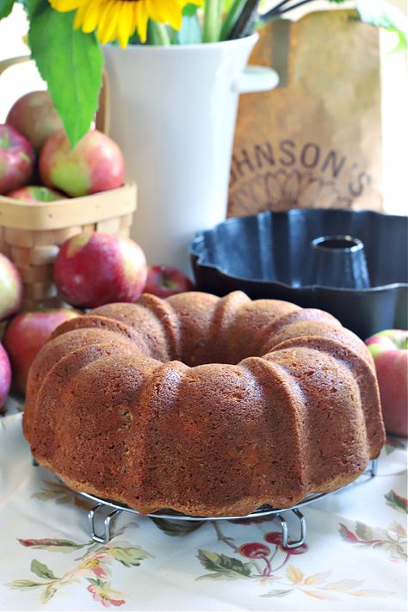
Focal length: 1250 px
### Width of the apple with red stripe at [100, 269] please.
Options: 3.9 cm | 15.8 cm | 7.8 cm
7.8 cm

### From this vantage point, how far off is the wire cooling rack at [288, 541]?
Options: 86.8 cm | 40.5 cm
86.8 cm

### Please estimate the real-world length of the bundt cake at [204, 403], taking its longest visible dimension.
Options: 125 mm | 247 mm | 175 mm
247 mm

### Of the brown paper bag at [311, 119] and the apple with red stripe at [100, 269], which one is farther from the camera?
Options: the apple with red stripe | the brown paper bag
the brown paper bag

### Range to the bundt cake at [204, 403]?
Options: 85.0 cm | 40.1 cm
85.0 cm

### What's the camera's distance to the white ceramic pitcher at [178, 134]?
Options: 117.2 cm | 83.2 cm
117.2 cm

